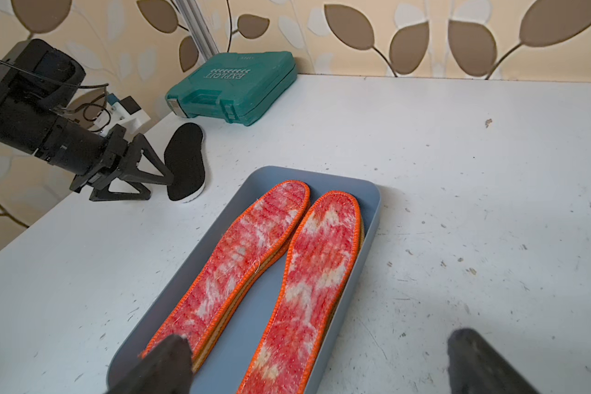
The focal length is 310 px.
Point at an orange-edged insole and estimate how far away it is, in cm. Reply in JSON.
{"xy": [323, 249], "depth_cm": 32.3}
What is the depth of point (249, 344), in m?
0.306
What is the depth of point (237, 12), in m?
0.727
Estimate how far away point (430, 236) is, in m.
0.334
